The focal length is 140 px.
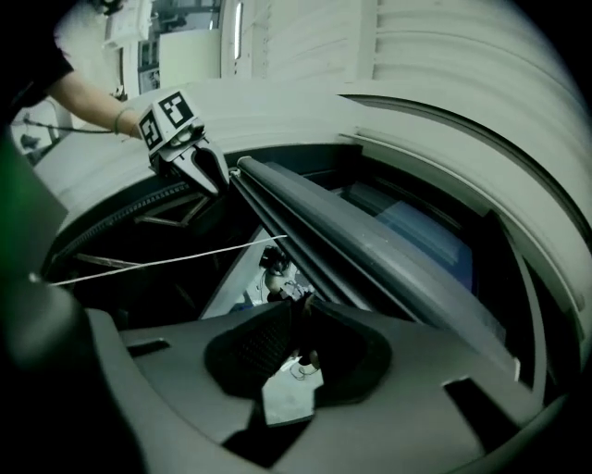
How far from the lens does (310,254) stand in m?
0.16

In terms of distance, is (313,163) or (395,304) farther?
(313,163)

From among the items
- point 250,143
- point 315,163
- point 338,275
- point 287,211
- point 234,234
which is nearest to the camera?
point 338,275

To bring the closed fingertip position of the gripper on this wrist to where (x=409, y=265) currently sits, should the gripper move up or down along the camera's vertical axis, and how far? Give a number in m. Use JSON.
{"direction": "up", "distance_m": 0.021}

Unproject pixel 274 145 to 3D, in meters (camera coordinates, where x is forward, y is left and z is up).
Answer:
(0.458, 0.086, 0.320)

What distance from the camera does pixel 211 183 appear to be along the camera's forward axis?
0.22 metres

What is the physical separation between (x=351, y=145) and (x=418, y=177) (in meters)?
0.38

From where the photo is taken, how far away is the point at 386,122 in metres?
0.53

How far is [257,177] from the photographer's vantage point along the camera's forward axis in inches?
11.23

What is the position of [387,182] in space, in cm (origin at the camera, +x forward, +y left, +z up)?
(66.6, -49.0, 27.8)

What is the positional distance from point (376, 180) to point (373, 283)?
2.577 ft

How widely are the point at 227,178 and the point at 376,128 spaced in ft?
2.58

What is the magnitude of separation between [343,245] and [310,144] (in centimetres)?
53.7

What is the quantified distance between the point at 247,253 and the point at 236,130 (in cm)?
47.5

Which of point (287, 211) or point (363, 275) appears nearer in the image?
point (363, 275)

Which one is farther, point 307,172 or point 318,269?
point 307,172

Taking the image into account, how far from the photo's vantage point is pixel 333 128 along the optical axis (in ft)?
1.84

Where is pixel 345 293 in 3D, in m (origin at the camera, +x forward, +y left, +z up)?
(0.127, -0.047, -0.060)

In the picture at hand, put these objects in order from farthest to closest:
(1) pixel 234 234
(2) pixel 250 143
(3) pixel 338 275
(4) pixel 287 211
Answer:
(1) pixel 234 234, (2) pixel 250 143, (4) pixel 287 211, (3) pixel 338 275

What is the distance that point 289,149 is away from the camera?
1.600 ft

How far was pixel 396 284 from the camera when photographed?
110 mm

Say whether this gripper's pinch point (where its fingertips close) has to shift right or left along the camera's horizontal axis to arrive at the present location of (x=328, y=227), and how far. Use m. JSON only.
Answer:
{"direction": "right", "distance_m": 0.044}

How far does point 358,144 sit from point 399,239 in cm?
75.5

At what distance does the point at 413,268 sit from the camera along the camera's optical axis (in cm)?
11.4

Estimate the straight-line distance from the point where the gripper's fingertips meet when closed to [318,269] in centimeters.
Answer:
5.5

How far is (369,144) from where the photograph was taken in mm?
668

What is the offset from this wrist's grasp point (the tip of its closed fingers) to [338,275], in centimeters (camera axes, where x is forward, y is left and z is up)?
(3.6, -5.0, 0.8)
